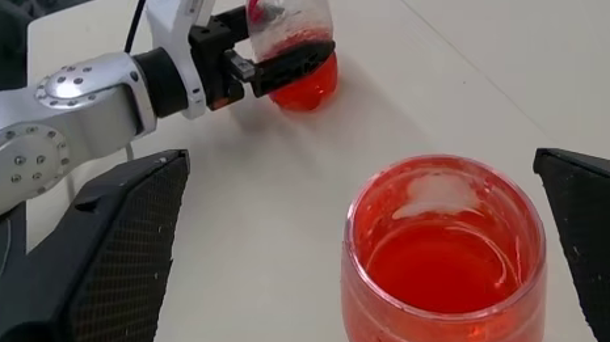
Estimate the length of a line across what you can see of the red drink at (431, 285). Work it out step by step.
Real size ≈ 6.6 cm
Edge pixels: (343, 285), (543, 285)
Size in pixels = 543 - 343 = 200 px
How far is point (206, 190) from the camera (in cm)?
40.6
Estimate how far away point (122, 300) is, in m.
0.071
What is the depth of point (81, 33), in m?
0.602
